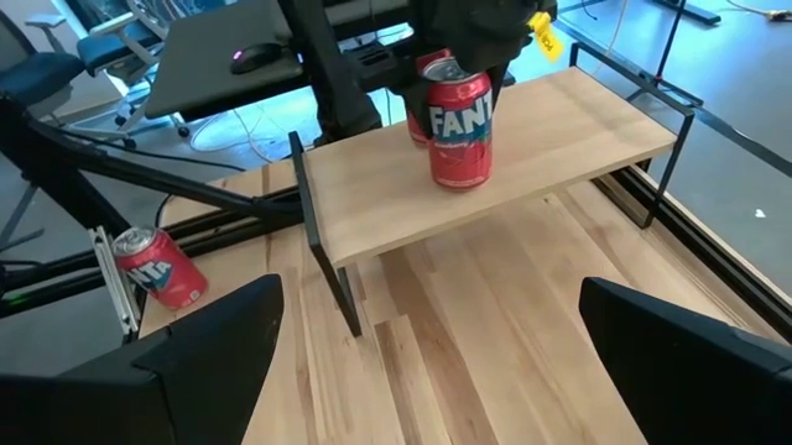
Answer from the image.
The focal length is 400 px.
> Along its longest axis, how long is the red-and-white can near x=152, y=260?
12.9 centimeters
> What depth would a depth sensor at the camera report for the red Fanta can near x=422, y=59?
35.2 centimeters
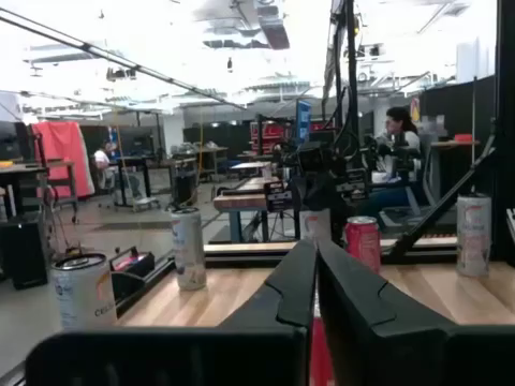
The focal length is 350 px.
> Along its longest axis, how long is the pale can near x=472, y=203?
15.7 centimeters
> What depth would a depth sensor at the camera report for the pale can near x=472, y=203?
63.4 centimeters
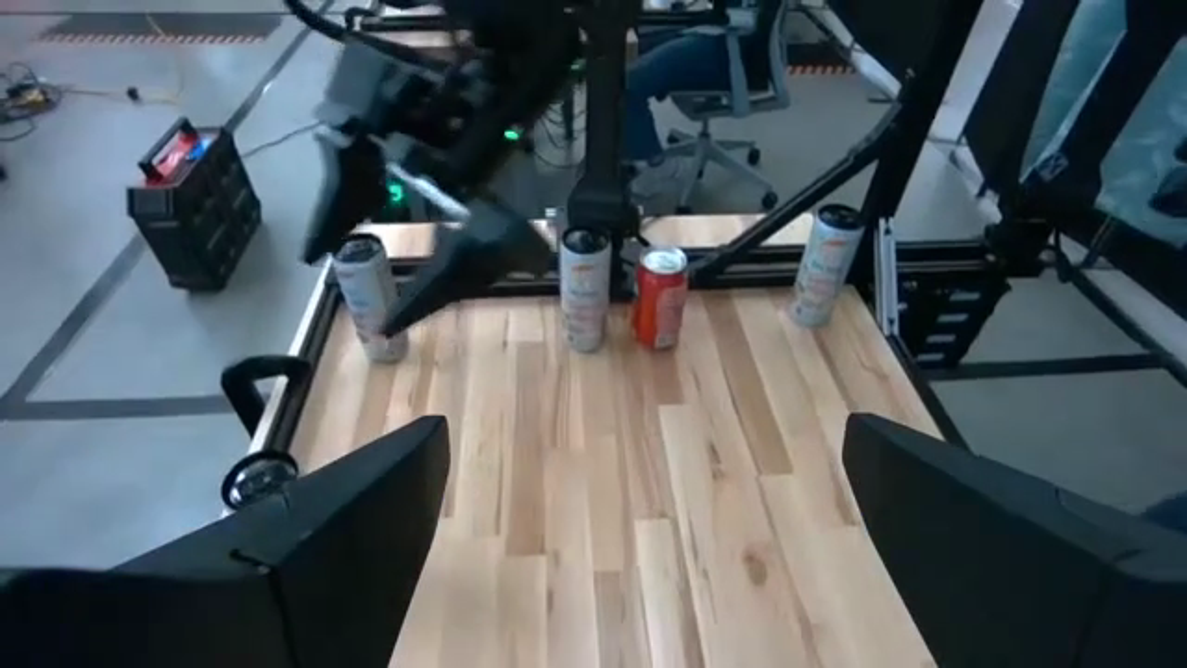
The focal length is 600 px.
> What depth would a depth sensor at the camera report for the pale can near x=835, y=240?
70.4 centimeters
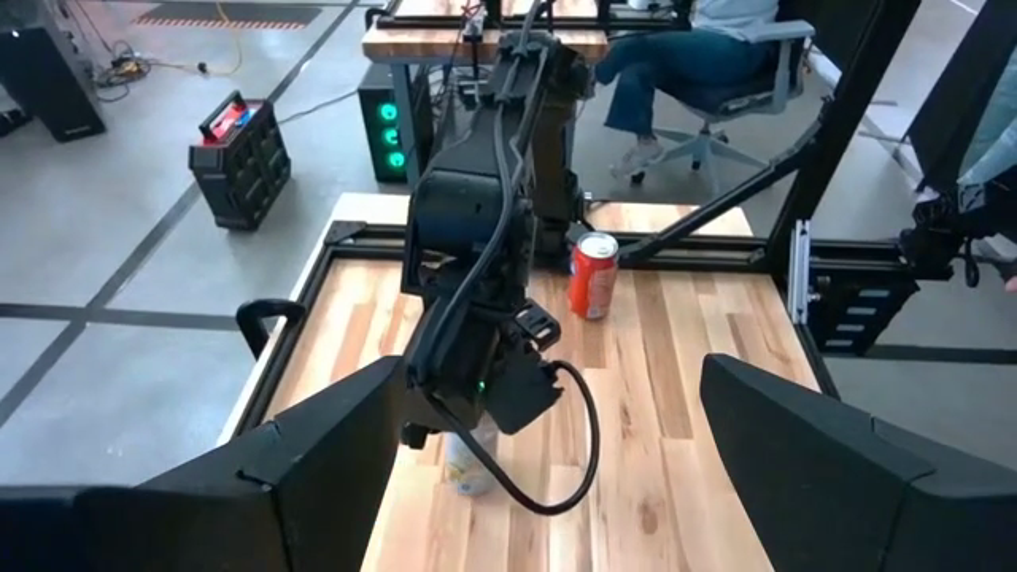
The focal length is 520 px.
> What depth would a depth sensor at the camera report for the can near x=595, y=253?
69.5 centimeters
